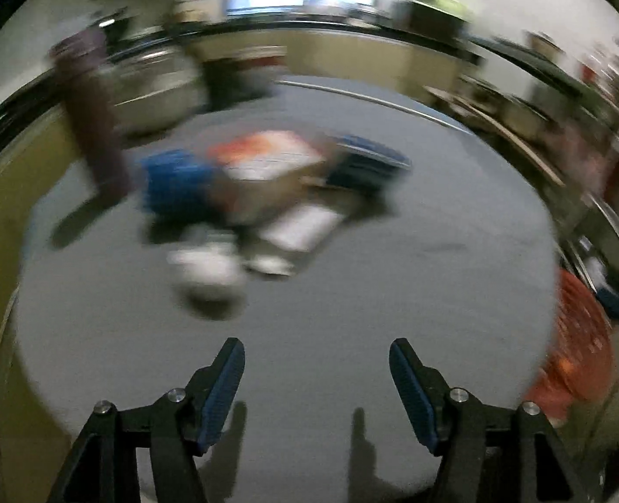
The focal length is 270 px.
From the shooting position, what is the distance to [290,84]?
0.579 meters

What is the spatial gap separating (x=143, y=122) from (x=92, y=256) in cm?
28.3

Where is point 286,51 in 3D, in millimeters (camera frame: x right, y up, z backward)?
(-131, 1113, -1172)

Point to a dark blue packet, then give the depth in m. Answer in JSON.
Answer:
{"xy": [368, 162], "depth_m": 0.225}

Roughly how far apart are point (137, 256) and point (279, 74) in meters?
0.462

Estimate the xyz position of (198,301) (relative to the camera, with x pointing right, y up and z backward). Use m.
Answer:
(-0.087, -0.038, -0.195)

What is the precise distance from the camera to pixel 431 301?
0.205 m

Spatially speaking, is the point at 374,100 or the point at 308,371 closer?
the point at 308,371

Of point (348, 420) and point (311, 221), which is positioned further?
point (311, 221)

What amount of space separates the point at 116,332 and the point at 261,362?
127 mm

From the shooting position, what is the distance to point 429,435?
60 millimetres

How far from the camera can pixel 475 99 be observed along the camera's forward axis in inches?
29.48

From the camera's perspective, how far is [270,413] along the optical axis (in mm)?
146

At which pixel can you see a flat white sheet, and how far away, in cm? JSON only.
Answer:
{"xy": [303, 227], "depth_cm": 22.5}

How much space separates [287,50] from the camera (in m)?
1.167

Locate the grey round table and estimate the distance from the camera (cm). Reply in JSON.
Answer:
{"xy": [316, 306], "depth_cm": 19.8}

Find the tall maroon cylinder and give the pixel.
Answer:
(98,123)

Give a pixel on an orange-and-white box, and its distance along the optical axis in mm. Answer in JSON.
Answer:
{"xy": [268, 153], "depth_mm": 197}

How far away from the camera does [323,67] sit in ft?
4.121

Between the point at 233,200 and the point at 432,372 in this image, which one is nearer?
the point at 432,372

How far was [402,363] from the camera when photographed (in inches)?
3.67

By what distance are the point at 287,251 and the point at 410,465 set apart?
18.3 cm
